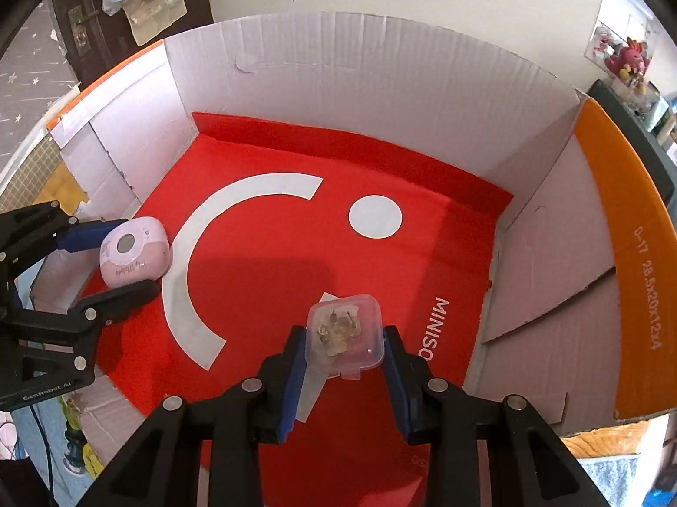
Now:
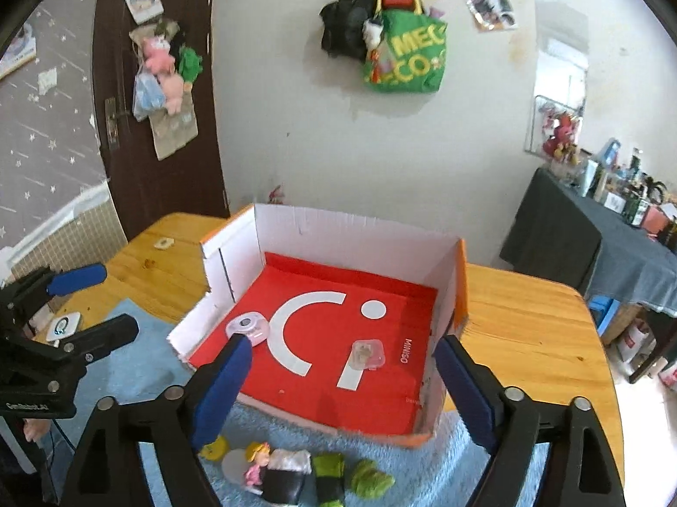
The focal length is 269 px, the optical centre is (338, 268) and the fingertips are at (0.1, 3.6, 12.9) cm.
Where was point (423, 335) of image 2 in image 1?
[473, 294]
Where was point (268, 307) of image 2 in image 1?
[178, 210]
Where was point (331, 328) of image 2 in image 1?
[281, 254]
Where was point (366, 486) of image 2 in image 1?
out of view
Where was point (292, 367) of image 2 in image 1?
[189, 347]
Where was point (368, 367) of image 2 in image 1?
[344, 370]
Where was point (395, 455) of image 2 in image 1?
out of view
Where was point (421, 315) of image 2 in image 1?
[474, 245]
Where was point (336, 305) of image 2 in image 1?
[300, 202]
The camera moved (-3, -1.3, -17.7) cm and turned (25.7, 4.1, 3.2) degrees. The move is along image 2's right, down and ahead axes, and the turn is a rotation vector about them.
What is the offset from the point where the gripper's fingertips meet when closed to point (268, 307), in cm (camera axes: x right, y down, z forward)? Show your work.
Match in image 1: (178, 210)
Lens distortion: too large to triangulate
Estimated depth ~ 32.4 cm
Right of the camera ~ -8.7 cm
Down from the camera ~ 4.8 cm
From the fingertips = (right, down, depth) - fingertips = (-8.7, 4.8, 32.4) - (0.1, 3.6, 12.9) = (-8.8, 1.2, 19.5) cm
Would the fingertips close on that exact spot? no
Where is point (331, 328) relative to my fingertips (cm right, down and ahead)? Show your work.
Match in image 1: (281, 254)
Lens distortion: small
Corrected for the turn = (281, 254) rotated by (-25.7, -4.1, -3.2) degrees = (257, 386)
Disparity in x = 257 - 331 = -74 px
Pixels from centre = 257 - 338 = -81 px
Depth = (focal length * move right - pixels from centre * move ahead) / disparity = (269 * (-3) - (-81) * (-17.7)) / (-74) = (-807 - 1433.7) / (-74) = -2240.7 / (-74) = 30.3 cm
Right of the camera = (x - centre x) * depth / focal length = (331 - 338) * 30.3 / 269 = -0.8 cm
Down from the camera = (y - centre y) * depth / focal length = (328 - 268) * 30.3 / 269 = 6.8 cm
From the fingertips = (right, down, depth) - fingertips = (-0.8, 6.8, 30.3) - (0.1, 3.6, 12.9) = (-0.9, 3.2, 17.4) cm
Would the fingertips close on that exact spot? no
